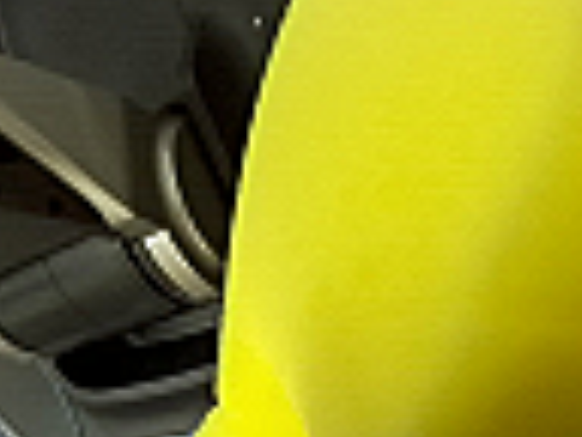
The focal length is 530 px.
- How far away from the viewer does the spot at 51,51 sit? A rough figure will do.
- 43 centimeters.
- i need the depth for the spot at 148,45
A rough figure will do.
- 40 centimeters.
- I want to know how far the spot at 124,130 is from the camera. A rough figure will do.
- 27 centimeters.
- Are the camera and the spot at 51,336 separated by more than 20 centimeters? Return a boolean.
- True
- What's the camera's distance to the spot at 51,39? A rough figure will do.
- 43 centimeters.
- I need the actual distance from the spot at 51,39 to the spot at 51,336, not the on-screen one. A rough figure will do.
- 25 centimeters.
